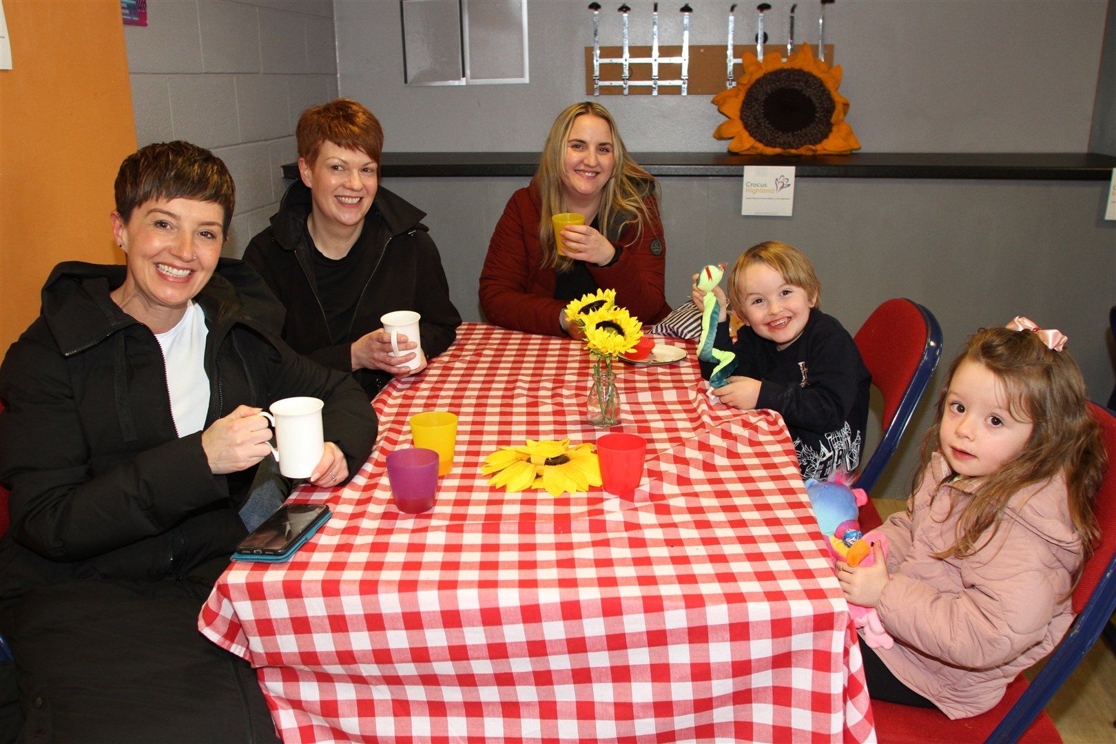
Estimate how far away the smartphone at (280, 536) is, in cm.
127.0
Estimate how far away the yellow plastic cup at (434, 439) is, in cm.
151.2
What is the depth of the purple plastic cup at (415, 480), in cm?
135.5
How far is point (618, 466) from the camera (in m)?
1.410
